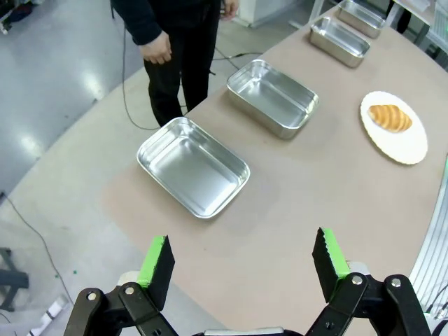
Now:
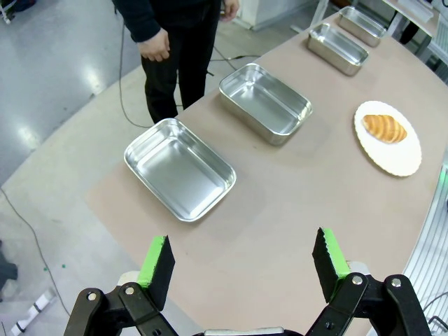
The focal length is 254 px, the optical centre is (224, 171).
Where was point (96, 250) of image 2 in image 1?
[107, 255]
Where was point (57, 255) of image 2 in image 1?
[68, 262]
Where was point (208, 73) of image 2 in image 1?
[210, 72]
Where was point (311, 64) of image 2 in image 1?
[315, 57]
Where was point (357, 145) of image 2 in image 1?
[365, 135]
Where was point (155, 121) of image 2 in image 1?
[161, 122]
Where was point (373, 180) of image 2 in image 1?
[382, 169]
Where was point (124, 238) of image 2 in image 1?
[140, 238]
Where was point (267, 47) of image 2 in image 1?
[267, 44]
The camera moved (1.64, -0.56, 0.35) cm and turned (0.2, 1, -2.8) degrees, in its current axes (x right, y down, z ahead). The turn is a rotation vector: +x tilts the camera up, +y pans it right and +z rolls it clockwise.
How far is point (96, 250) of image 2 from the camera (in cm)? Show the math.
In image 1: (107, 255)
Lens distortion: too large to triangulate
Depth by eye ≈ 123.9 cm
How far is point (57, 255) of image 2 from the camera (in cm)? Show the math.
In image 1: (68, 262)
Lens distortion: too large to triangulate
Depth by eye ≈ 120.0 cm
